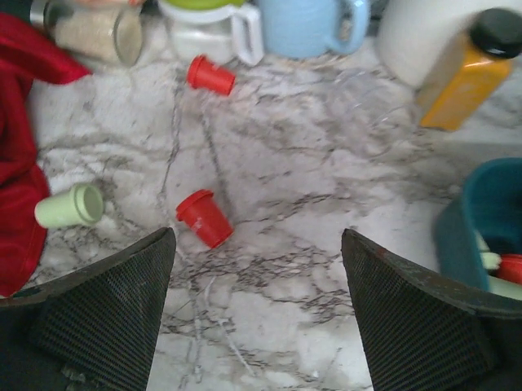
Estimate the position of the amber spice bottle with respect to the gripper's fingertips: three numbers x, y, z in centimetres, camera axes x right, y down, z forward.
(17.9, -12.4, 10.6)

